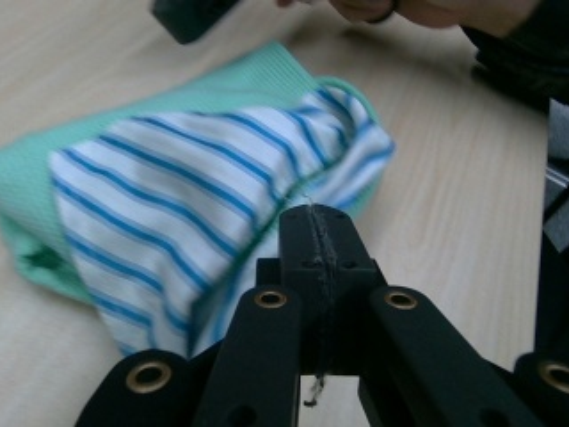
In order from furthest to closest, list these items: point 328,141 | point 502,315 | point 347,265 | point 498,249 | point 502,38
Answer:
point 502,38, point 498,249, point 502,315, point 328,141, point 347,265

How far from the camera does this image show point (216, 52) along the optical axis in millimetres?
237

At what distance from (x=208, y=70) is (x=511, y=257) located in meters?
0.201

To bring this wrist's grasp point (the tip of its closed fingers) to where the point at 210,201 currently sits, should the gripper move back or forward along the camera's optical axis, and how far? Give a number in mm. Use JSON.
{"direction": "forward", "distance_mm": 24}

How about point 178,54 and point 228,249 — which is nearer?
point 228,249

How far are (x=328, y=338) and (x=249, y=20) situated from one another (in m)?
0.242

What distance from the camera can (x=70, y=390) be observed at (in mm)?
135

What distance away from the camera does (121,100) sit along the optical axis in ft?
0.662

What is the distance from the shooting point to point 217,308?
0.124m

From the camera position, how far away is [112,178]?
14.3cm

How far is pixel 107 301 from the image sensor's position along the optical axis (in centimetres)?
13.4

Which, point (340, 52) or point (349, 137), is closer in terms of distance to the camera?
point (349, 137)

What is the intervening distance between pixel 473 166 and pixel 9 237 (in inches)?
9.72

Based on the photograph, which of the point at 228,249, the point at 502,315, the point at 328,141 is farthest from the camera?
the point at 502,315

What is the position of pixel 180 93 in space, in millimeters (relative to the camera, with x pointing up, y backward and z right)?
(62, -197, -54)

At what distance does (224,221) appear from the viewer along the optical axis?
136mm

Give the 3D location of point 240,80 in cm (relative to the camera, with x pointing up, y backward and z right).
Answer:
(7.2, -20.9, -2.4)

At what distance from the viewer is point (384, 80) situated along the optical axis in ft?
0.862

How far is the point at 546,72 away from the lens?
0.850 feet

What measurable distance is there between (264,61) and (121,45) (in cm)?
8.5

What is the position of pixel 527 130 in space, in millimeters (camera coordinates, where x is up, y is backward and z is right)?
(58, -272, 170)

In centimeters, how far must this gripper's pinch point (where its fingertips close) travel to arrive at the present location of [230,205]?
3.6

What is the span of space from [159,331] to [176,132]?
7.3cm

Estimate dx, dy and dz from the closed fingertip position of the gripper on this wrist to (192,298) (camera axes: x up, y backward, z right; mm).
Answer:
(-20, -10, -37)

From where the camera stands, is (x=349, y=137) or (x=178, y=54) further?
(x=178, y=54)

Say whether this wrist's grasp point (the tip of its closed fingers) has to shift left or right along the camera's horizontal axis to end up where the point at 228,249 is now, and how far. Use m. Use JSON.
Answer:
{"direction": "left", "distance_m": 0.027}

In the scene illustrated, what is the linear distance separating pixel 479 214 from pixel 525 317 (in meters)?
0.059
